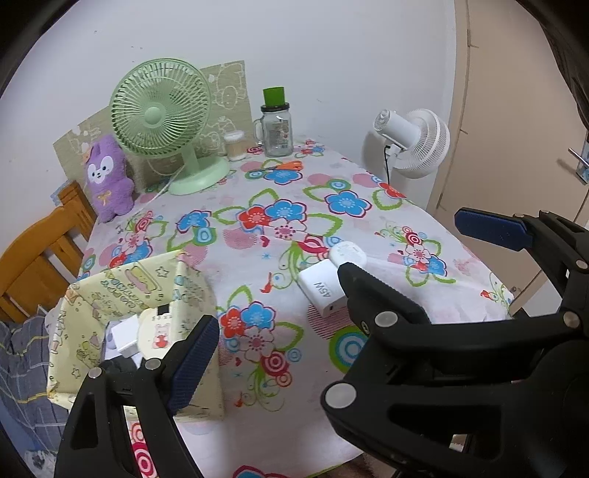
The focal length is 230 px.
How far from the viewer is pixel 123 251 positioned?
0.36 metres

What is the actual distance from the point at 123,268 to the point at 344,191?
39.0 cm

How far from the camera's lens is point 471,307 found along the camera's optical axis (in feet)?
0.76

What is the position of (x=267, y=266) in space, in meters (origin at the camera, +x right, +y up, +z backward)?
(-0.041, -0.013, -0.310)

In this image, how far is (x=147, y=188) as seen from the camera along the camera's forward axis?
52.7cm

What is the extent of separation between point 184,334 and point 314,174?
418 mm

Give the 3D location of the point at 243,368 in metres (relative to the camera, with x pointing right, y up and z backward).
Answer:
(-0.058, -0.120, -0.218)

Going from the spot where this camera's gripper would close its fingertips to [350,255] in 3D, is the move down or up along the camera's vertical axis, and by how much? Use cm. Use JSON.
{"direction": "up", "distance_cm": 3.6}

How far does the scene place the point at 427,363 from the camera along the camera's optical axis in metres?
0.05

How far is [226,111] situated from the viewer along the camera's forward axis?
1.707 feet

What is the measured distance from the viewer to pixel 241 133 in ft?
1.72

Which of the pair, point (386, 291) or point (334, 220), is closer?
point (386, 291)

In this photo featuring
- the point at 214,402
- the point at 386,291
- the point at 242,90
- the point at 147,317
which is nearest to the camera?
the point at 386,291

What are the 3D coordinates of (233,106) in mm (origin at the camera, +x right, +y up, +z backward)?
(-178, 425, -519)

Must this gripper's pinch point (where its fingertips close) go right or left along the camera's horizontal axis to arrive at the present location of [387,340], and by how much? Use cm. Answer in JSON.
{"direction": "right", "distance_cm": 2.6}

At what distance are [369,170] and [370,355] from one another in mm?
997

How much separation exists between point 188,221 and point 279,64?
0.52 metres

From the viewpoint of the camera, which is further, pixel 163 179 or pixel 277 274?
pixel 163 179

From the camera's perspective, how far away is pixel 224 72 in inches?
17.08

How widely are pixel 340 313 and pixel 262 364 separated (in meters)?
0.10

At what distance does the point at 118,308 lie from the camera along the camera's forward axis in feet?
0.73

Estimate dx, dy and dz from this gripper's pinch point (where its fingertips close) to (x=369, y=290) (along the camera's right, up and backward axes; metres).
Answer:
(0.028, 0.022, 0.047)

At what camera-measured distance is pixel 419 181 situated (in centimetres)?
111.2

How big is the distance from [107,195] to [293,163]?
1.585 feet

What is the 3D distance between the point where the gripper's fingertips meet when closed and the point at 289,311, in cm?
13.5

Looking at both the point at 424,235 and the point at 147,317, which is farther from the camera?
the point at 424,235

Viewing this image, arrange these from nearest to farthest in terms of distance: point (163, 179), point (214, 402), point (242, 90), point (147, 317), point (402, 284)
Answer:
1. point (214, 402)
2. point (147, 317)
3. point (402, 284)
4. point (242, 90)
5. point (163, 179)
